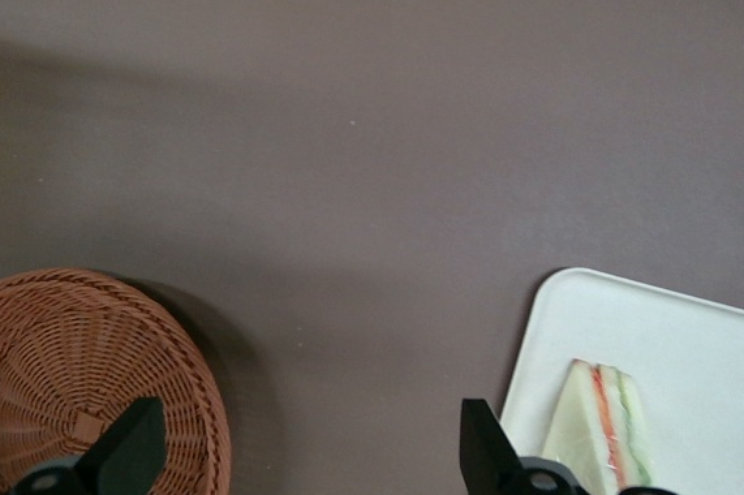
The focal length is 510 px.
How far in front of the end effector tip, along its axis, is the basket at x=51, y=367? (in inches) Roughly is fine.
11
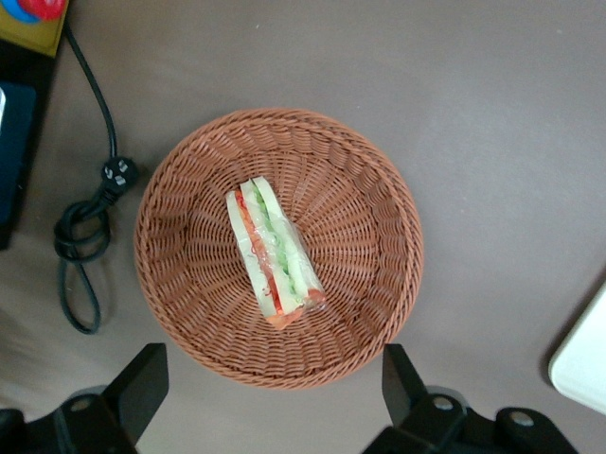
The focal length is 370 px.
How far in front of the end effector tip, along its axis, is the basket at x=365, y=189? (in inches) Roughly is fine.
9
